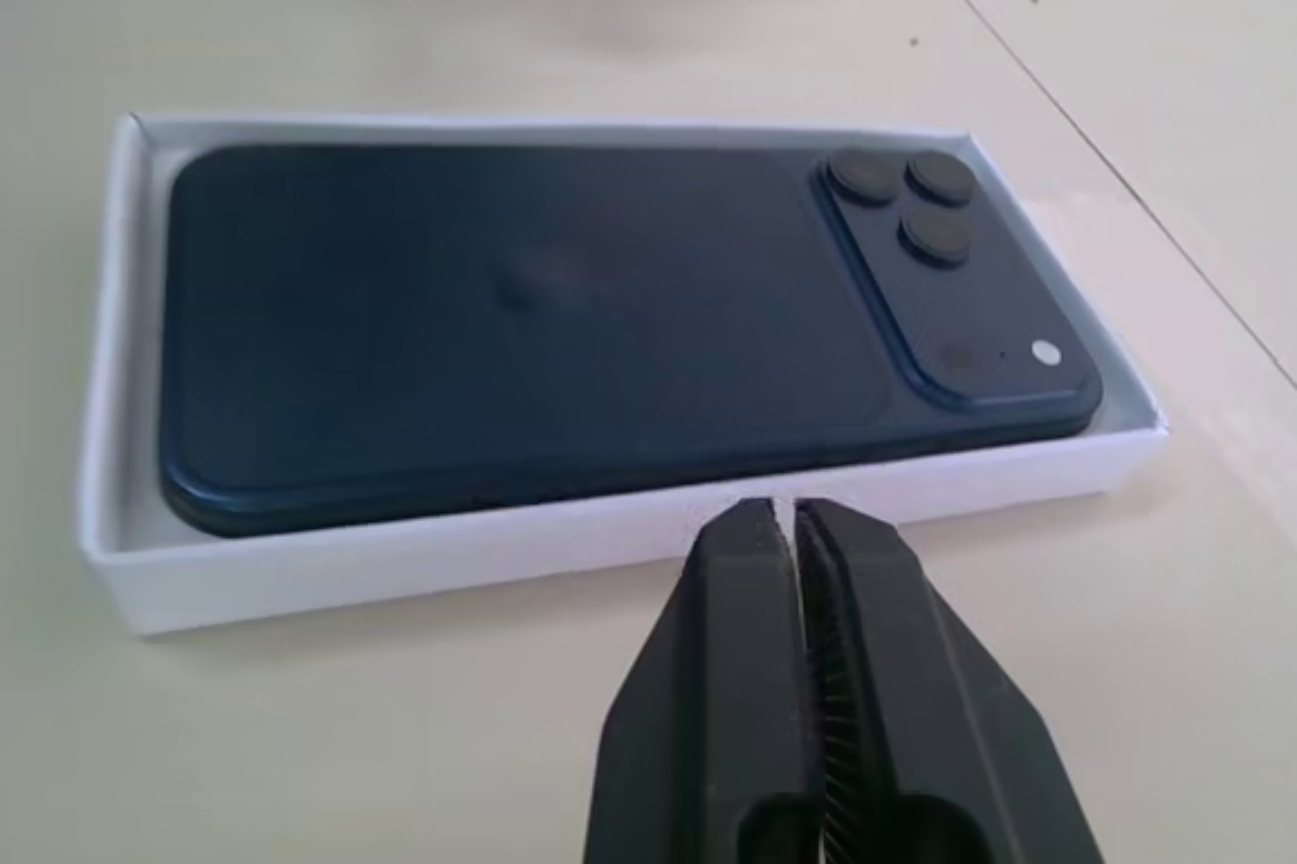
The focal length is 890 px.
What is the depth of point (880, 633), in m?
0.07
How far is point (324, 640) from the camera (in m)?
0.13
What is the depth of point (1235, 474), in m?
0.20
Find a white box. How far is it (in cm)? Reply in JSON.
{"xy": [171, 575], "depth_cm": 11.4}
